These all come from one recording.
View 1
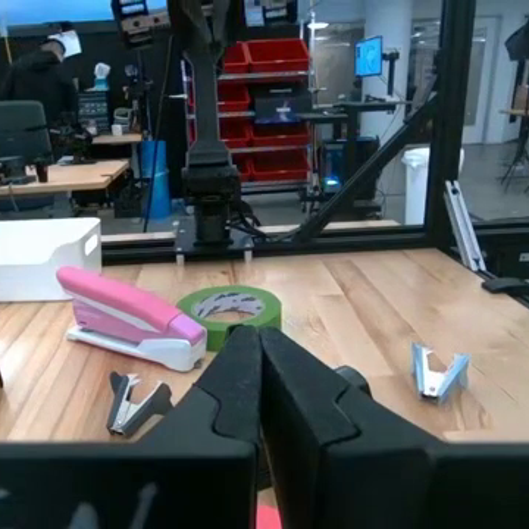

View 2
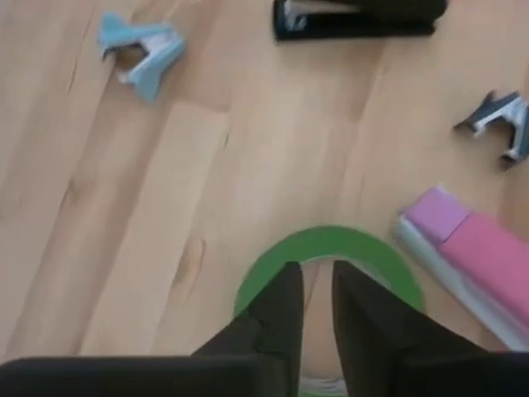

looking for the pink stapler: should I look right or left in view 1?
Left.
